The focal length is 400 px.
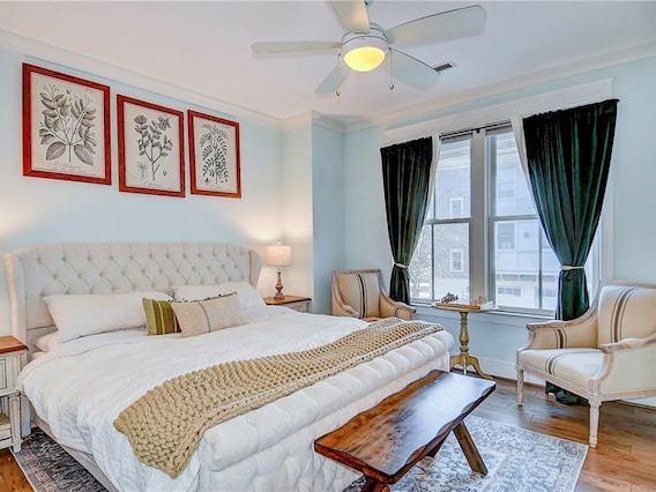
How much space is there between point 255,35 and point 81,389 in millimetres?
2536

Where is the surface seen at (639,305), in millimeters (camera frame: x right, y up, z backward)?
(2320, -444, -3111)

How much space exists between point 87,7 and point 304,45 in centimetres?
143

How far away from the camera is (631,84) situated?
337 centimetres

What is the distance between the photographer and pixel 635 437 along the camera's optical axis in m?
2.84

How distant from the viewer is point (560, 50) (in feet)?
10.9

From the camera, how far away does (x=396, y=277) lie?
463 cm

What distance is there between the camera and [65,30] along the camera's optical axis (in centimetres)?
276

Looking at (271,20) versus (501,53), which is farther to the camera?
(501,53)

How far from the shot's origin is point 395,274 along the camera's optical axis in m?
4.65

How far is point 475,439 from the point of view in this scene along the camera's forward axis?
279cm

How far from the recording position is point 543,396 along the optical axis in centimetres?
356

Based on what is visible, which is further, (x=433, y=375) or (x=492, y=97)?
(x=492, y=97)

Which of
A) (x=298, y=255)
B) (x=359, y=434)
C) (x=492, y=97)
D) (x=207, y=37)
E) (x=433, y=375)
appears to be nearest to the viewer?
(x=359, y=434)

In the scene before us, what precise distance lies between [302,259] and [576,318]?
2805mm

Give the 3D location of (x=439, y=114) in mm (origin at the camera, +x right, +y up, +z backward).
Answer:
(1204, 1423, -4436)

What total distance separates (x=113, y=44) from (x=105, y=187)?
113 cm

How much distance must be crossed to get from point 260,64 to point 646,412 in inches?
164

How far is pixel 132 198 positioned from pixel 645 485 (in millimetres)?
4099

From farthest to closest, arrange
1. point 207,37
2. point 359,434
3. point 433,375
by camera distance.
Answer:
point 207,37 > point 433,375 > point 359,434

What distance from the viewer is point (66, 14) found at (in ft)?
8.43

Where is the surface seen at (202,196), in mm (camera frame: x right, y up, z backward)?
(-1301, 508, -4137)

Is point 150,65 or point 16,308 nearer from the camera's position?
point 16,308
